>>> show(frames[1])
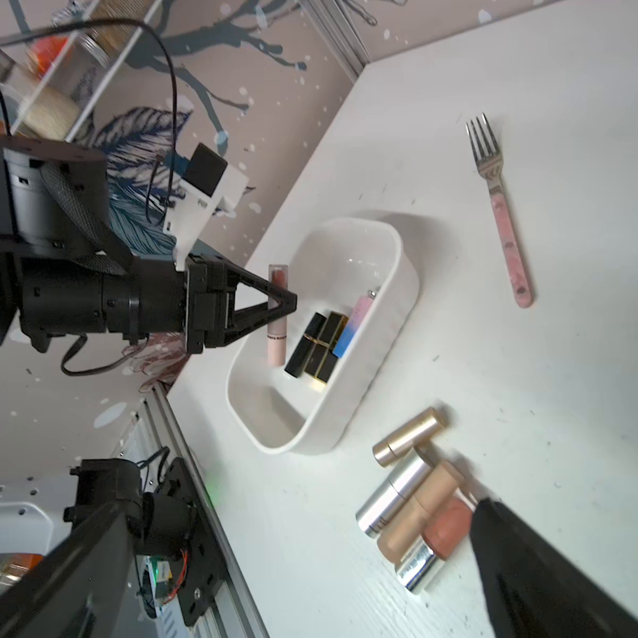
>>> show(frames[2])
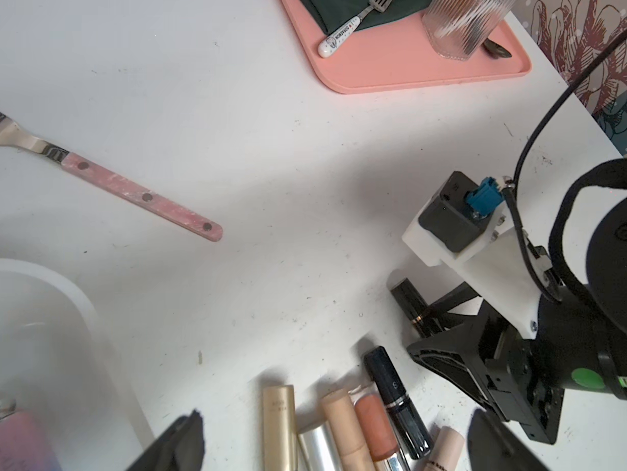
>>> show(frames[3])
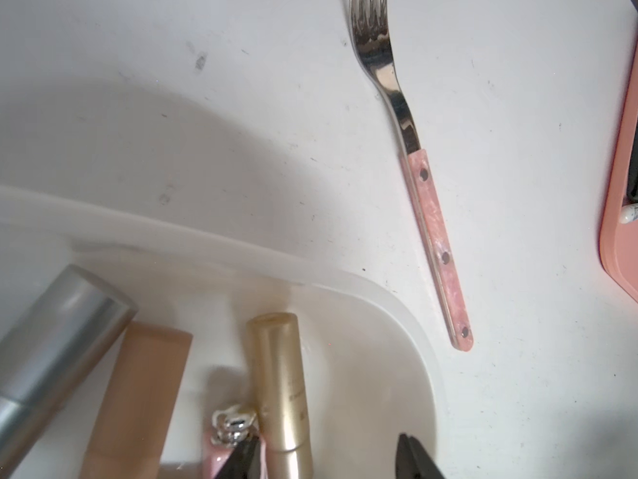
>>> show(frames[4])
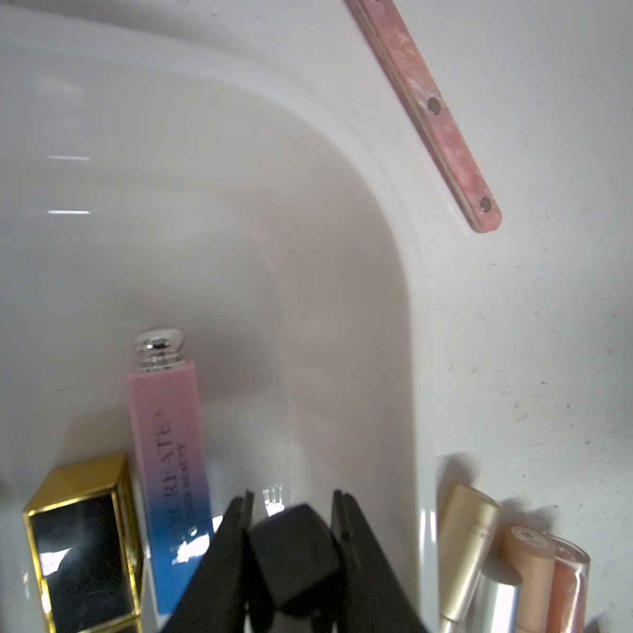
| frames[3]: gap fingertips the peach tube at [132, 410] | 0.060 metres. |
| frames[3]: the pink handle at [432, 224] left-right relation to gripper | Right. |
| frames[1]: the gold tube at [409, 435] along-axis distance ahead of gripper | 0.165 metres. |
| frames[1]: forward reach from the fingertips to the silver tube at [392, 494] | 0.135 metres. |
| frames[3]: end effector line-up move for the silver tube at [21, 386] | Left 0.083 metres / up 0.021 metres. |
